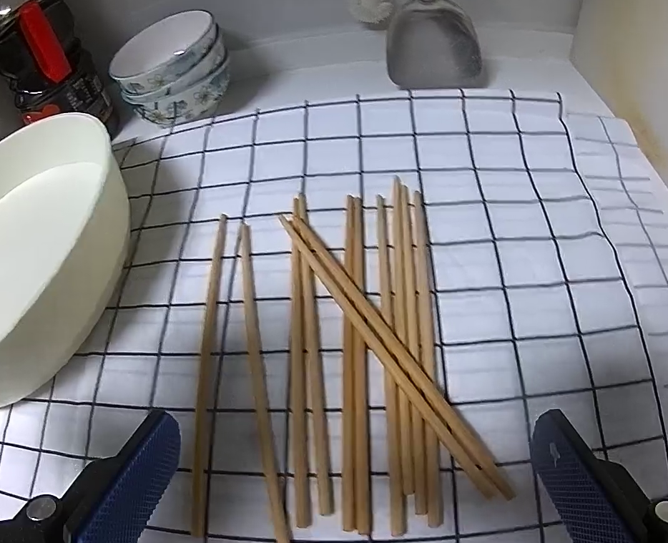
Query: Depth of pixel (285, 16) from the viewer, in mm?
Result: 437mm
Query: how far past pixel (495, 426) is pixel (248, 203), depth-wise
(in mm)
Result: 125mm
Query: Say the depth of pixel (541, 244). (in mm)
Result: 299mm
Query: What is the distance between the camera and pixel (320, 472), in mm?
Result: 231mm
